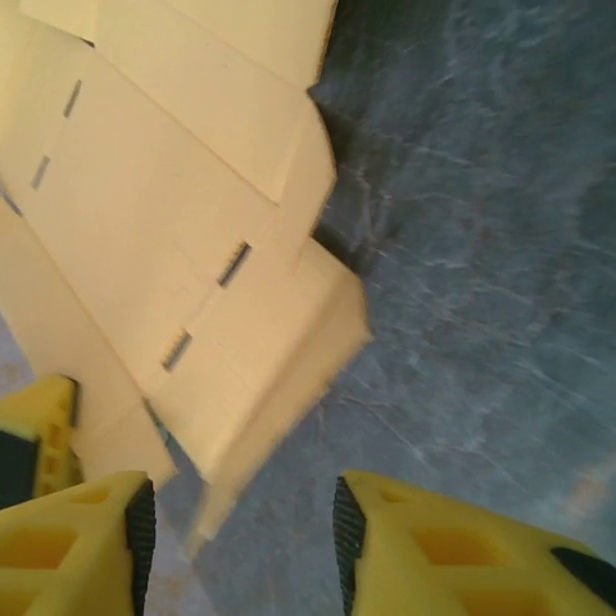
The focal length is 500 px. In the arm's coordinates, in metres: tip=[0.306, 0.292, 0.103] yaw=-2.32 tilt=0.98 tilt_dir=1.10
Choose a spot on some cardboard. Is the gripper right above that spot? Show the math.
Cardboard: pixel (155, 161)
Where the gripper would land: (507, 322)
Offset right in the picture: about -0.157 m
Offset up in the picture: about -0.006 m (as if seen from straight overhead; perspective puts the point's pixel above the landing spot)
Picture right, in the arm's axes = (cos(yaw), sin(yaw)) = (cos(-2.32), sin(-2.32)) = (-0.681, -0.732)
Picture up, in the arm's axes = (-sin(yaw), cos(yaw)) = (0.732, -0.681)
Move = offset right * picture right + offset up * picture up = -0.157 * (-0.681, -0.732) + (-0.006) * (0.732, -0.681) = (0.103, 0.119) m
Goal = tip + move = (0.306, 0.292) + (0.103, 0.119) = (0.409, 0.411) m
Distance to move = sqrt(0.103^2 + 0.119^2) = 0.157 m
Lined up (within 0.02 m)? 0.157 >= 0.02, so no
